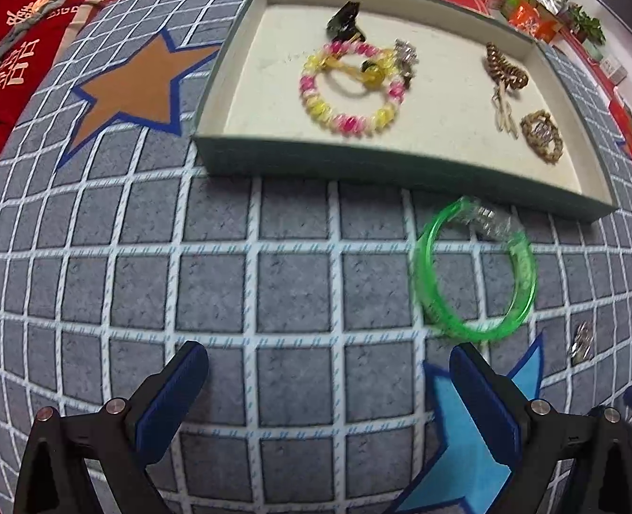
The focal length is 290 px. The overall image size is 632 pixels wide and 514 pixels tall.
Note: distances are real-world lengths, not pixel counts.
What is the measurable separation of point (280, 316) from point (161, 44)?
0.793ft

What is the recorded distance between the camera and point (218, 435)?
0.109m

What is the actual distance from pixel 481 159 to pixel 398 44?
112 mm

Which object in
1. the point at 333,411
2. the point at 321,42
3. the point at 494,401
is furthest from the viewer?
the point at 321,42

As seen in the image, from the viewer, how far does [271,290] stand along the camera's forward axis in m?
0.129

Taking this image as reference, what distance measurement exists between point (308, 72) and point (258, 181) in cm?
7.8

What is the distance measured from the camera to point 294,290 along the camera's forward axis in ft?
0.425

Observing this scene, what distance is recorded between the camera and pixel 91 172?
0.454ft

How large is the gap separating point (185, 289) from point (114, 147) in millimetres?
109

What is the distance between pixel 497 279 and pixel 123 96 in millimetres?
275

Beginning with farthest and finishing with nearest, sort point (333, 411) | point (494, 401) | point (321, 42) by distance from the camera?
point (321, 42), point (333, 411), point (494, 401)

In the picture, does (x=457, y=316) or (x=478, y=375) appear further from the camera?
(x=457, y=316)

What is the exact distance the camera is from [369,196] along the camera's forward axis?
145mm

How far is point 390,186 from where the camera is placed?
0.484 ft

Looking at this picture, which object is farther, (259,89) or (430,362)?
(259,89)

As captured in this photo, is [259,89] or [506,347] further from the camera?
[259,89]

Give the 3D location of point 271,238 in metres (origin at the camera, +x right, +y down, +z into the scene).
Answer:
(-0.021, -0.009, 0.135)

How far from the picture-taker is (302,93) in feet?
0.517

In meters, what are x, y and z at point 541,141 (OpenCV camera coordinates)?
(0.176, -0.092, 0.166)

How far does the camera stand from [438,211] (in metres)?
0.147

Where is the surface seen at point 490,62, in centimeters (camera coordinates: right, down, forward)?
(15.1, -17.3, 18.2)

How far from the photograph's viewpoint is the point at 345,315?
128mm

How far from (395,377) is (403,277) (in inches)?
1.87
